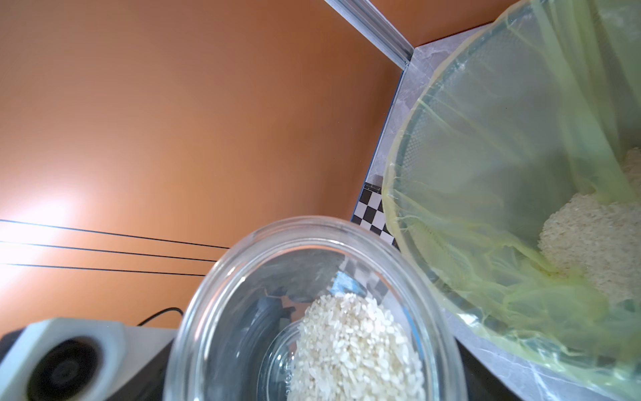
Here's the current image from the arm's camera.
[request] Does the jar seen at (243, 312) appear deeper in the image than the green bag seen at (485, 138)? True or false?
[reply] false
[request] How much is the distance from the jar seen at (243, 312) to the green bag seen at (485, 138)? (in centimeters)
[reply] 28.7 centimeters
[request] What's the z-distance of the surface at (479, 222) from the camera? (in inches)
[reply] 10.5 inches
